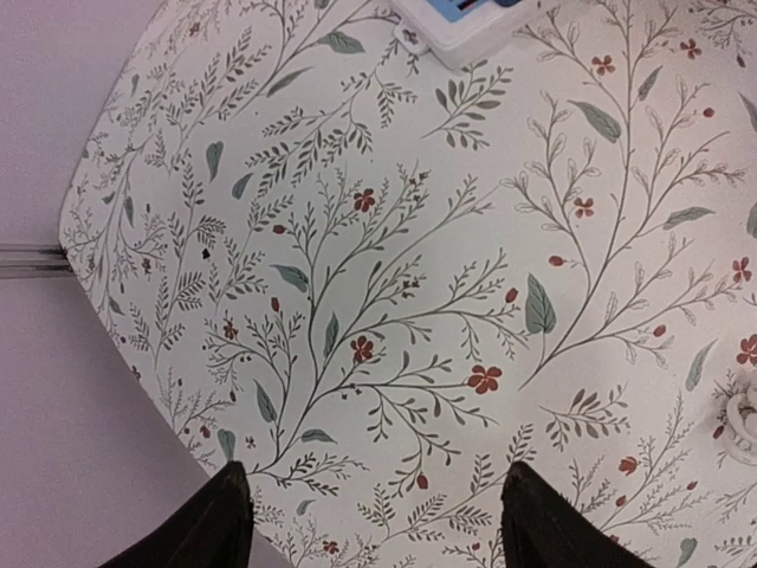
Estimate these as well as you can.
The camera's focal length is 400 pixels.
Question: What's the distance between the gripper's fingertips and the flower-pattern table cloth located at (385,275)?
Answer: 15.5cm away.

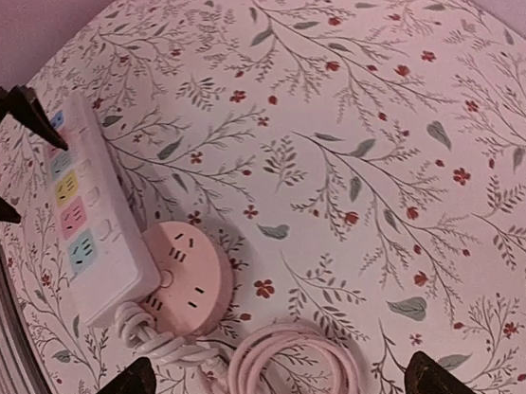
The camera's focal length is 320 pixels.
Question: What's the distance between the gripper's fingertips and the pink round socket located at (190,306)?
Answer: 16.3cm away.

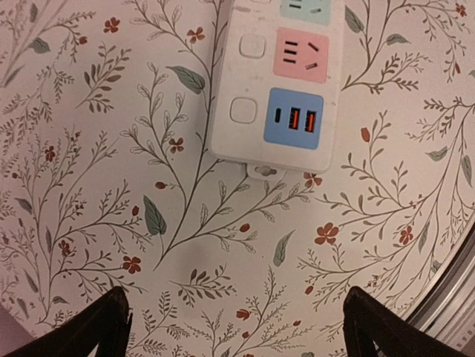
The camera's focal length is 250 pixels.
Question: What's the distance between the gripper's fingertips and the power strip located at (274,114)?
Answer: 10.7cm away.

